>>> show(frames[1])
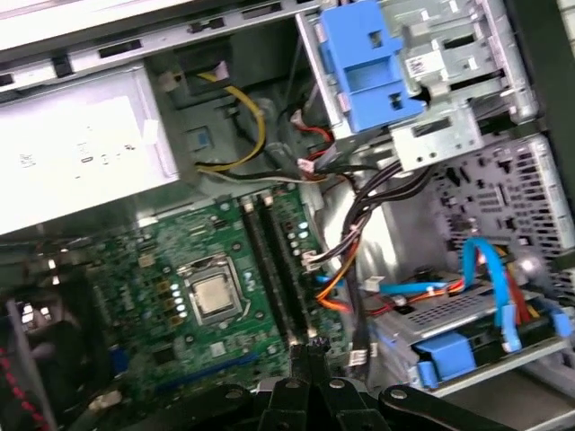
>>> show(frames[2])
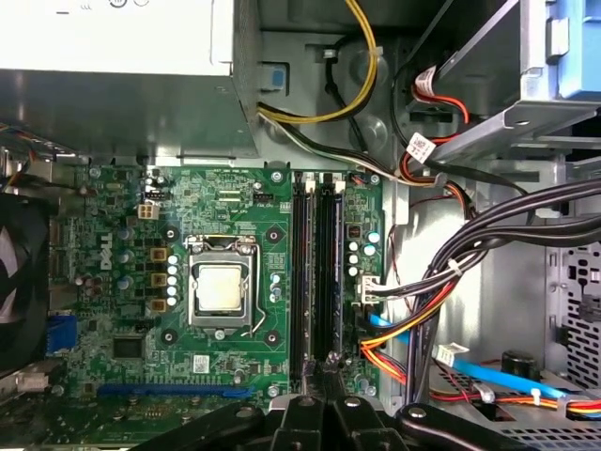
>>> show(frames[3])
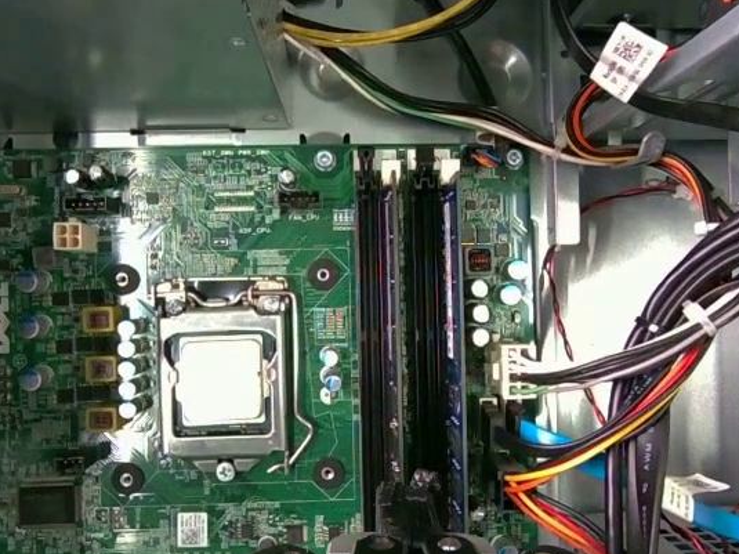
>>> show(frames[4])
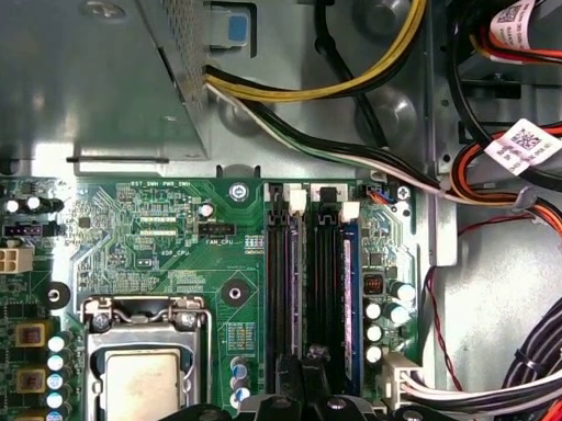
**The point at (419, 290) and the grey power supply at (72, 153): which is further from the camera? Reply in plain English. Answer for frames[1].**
The point at (419, 290) is the farther one.

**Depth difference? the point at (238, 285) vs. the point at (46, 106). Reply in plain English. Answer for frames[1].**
Approximately 146 mm.

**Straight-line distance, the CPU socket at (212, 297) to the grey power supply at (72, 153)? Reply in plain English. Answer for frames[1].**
Roughly 195 mm.

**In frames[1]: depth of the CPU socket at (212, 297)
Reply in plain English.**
Close to 364 mm.

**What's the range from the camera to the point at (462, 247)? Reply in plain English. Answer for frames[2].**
Depth: 226 mm.

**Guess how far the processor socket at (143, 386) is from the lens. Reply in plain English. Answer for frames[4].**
About 176 mm.

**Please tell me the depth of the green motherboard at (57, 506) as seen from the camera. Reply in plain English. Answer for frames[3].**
Its depth is about 200 mm.

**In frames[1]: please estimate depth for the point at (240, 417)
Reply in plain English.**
102 mm or so.

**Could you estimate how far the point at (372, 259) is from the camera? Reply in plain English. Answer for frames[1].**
406 mm or so.

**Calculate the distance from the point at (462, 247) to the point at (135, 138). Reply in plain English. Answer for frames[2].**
About 212 mm.

